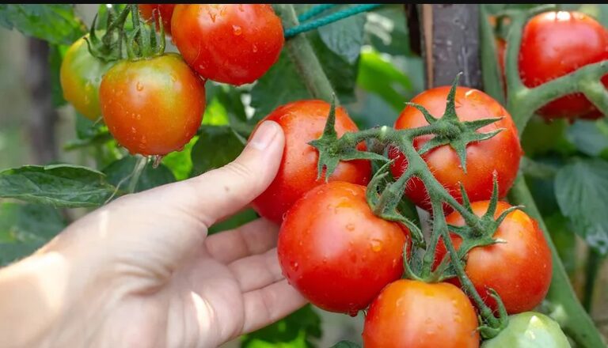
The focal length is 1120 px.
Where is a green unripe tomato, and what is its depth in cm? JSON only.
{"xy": [82, 79], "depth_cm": 67.8}
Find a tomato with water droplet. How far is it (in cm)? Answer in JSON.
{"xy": [339, 247], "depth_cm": 57.5}
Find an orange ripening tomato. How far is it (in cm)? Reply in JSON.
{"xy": [476, 153], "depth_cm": 61.2}
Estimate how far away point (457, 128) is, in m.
0.60
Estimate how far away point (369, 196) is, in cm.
58.3
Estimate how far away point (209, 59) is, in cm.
61.2
